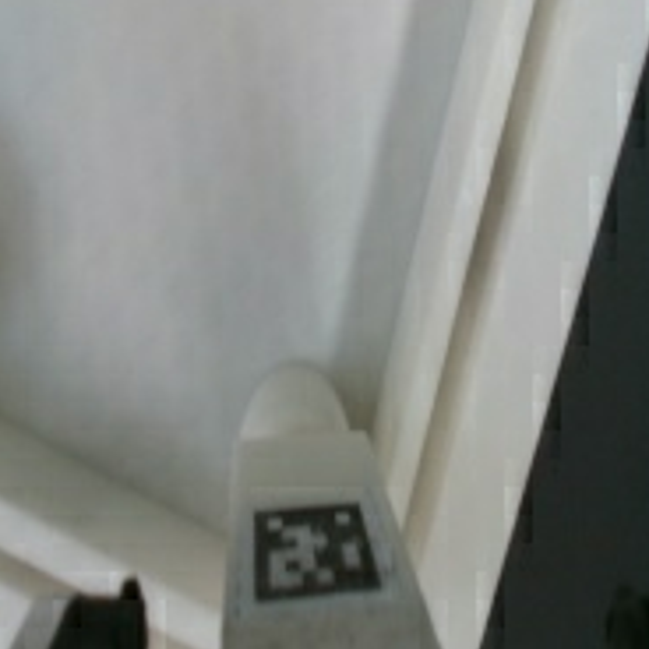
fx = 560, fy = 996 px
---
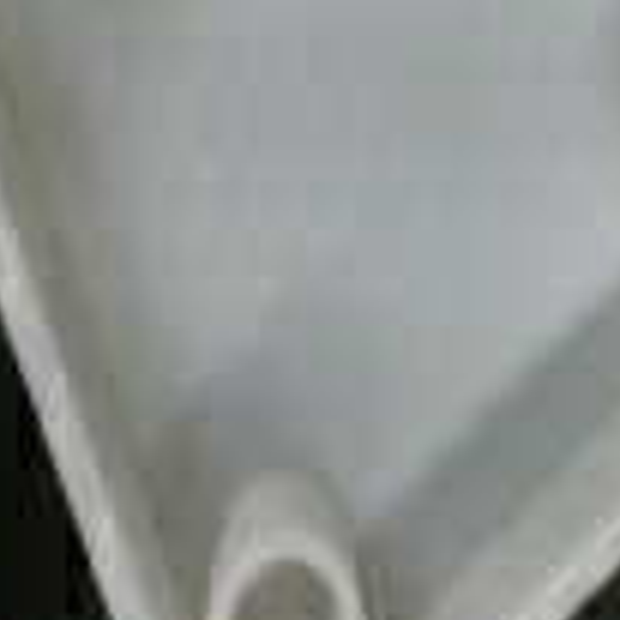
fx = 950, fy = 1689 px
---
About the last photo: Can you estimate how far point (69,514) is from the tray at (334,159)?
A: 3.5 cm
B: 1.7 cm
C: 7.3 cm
C

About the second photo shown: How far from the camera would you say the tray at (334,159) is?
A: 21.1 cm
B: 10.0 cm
A

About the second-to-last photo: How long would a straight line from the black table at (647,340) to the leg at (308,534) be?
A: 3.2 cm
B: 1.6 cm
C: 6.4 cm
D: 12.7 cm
D

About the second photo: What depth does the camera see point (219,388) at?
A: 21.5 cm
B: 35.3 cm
A

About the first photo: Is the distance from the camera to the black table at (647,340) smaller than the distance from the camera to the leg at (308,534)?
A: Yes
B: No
B

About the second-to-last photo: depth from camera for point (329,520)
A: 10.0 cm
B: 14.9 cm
A

